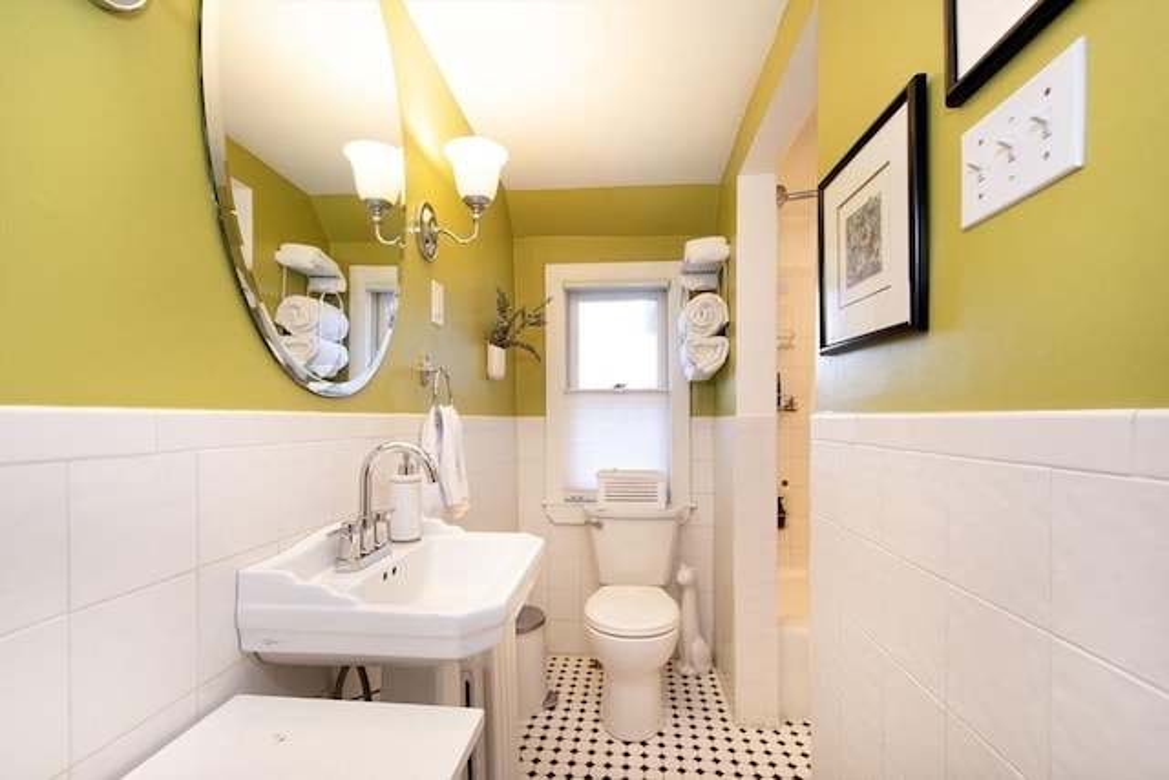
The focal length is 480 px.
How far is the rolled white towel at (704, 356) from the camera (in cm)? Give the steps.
Edge pixels: (679, 355), (728, 355)
Actual size ≈ 21.5 cm
Size in pixels = 728 − 679 = 49 px
Distance = focal length × actual size / size in pixels = 480 × 21.5 / 49 = 210.6 cm
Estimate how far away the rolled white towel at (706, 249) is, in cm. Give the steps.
Edge pixels: (683, 250), (730, 248)
Actual size ≈ 20.1 cm
Size in pixels = √((730 − 683)² + (250 − 248)²) = 47 px
Distance = focal length × actual size / size in pixels = 480 × 20.1 / 47 = 205.3 cm
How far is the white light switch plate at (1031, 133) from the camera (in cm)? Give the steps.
Edge pixels: (1084, 37), (962, 229)
Actual size ≈ 23.9 cm
Size in pixels = √((1084 − 962)² + (229 − 37)²) = 227 px
Distance = focal length × actual size / size in pixels = 480 × 23.9 / 227 = 50.5 cm
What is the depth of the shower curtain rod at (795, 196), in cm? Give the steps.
Edge pixels: (776, 194), (817, 196)
Actual size ≈ 16.9 cm
Size in pixels = √((817 − 776)² + (196 − 194)²) = 41 px
Distance = focal length × actual size / size in pixels = 480 × 16.9 / 41 = 197.9 cm
